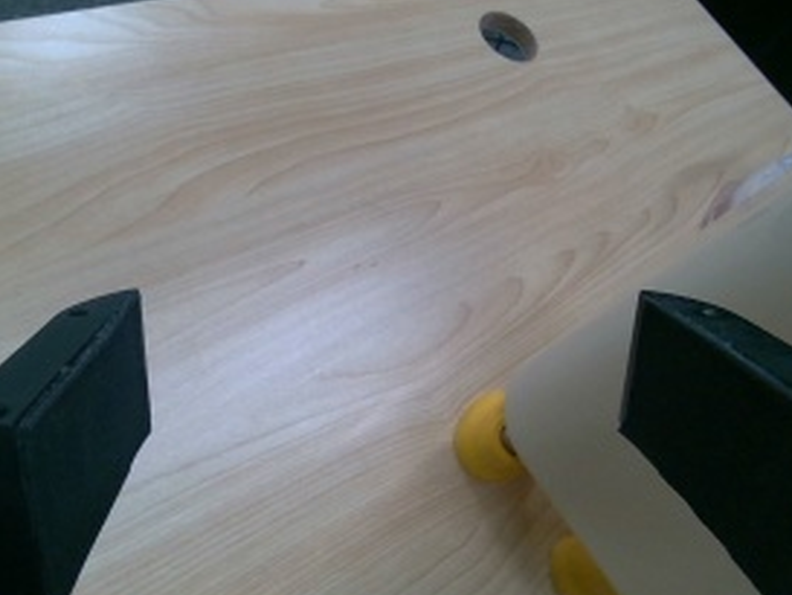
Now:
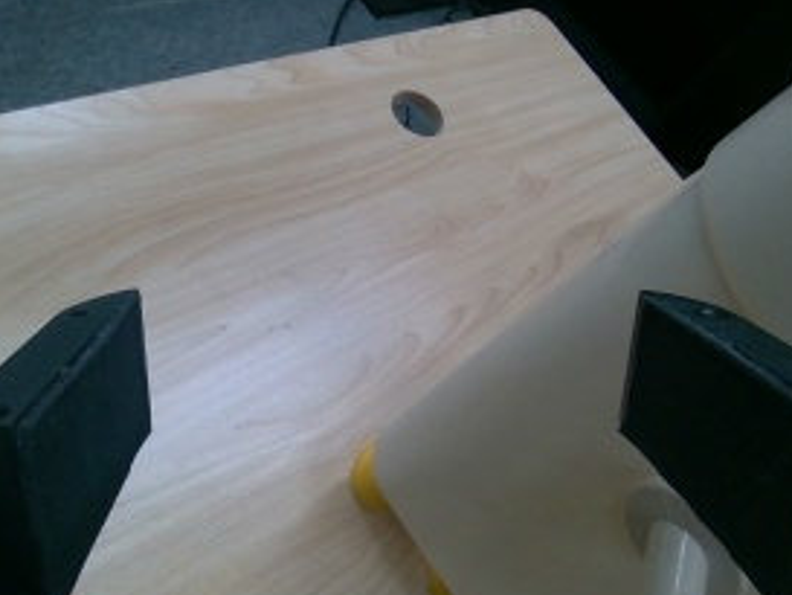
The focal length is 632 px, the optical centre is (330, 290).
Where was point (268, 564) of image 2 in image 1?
[362, 541]
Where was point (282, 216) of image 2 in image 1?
[364, 141]
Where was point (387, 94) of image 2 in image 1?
[474, 14]
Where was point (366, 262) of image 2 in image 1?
[461, 196]
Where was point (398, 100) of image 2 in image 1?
[487, 21]
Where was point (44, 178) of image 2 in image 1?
[93, 88]
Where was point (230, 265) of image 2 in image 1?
[307, 193]
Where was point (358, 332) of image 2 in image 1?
[455, 274]
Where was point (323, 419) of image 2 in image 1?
[420, 372]
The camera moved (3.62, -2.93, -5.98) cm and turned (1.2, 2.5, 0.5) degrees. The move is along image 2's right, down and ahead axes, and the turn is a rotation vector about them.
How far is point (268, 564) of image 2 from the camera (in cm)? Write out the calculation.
Match in image 1: (362, 541)
Lens distortion: small
Without the rotation = (362, 541) rotated by (-1.2, -2.5, -0.5) degrees = (337, 556)
Shift in x = 337 - 268 = 69 px
Pixels from centre = 337 - 330 = 7 px
Depth = (focal length * move right - pixels from centre * move ahead) / shift = (632 * 3.62 - 7 * (-5.98)) / 69 = (2287.84 - (-41.86)) / 69 = 2329.7 / 69 = 33.8 cm
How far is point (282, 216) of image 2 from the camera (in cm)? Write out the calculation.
Match in image 1: (364, 141)
Lens distortion: small
Without the rotation = (364, 141) rotated by (-1.2, -2.5, -0.5) degrees = (335, 155)
Shift in y = 155 - 216 = -61 px
Pixels from centre = 155 - 290 = -135 px
Depth = (focal length * move down - pixels from centre * move ahead) / shift = (632 * (-2.93) - (-135) * (-5.98)) / (-61) = (-1851.76 - 807.3) / (-61) = -2659.06 / (-61) = 43.6 cm
